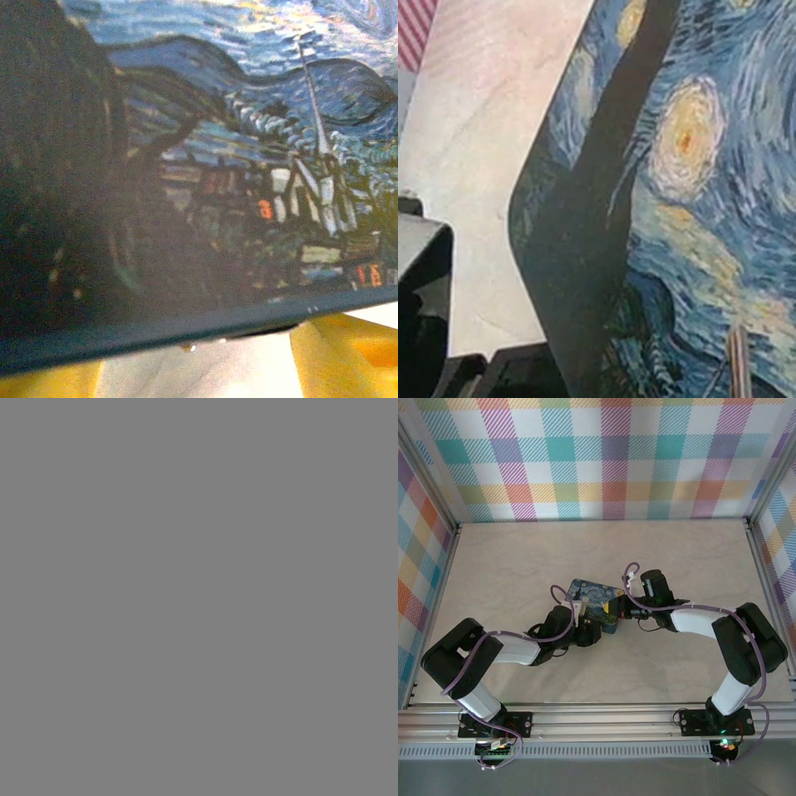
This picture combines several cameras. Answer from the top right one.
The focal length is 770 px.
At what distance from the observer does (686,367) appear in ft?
0.417

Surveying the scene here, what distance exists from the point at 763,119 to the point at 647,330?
0.147ft

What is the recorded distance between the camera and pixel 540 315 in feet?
0.589

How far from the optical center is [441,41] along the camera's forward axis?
57.7 centimetres

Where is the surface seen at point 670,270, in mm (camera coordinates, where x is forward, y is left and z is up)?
(137, -13, -13)

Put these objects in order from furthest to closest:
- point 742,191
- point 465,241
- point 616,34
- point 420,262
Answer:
point 465,241 → point 616,34 → point 420,262 → point 742,191

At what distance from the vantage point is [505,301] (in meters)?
0.393

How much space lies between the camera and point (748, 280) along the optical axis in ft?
0.385

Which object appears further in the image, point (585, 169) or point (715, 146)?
point (585, 169)

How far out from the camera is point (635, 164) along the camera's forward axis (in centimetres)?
15.5

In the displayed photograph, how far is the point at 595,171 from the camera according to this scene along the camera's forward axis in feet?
0.556

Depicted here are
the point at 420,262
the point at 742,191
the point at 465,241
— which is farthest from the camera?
the point at 465,241

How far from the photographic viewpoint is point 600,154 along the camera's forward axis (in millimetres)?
169

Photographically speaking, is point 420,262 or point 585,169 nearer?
point 420,262

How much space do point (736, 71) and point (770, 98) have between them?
12 mm

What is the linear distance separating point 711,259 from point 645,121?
39mm

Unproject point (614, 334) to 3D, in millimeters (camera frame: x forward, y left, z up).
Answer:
(150, -4, -27)

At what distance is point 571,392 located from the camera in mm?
161

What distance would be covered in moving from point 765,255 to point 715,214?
0.052 ft

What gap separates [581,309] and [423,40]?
1.800 feet

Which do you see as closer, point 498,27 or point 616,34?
point 616,34

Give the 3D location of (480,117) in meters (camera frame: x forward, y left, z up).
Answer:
(0.476, 0.066, 0.048)
